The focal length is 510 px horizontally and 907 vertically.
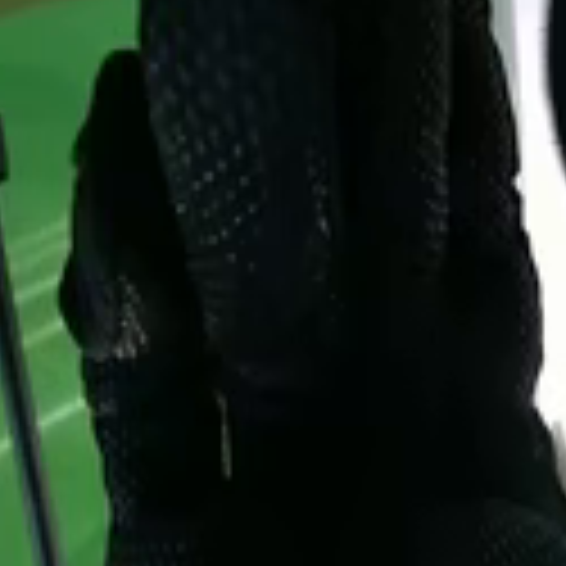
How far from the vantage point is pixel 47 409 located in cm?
122.2

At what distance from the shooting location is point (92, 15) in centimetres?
118.7

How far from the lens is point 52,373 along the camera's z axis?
1220 millimetres

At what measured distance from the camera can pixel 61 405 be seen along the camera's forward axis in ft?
4.051

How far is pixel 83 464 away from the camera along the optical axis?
1.275m
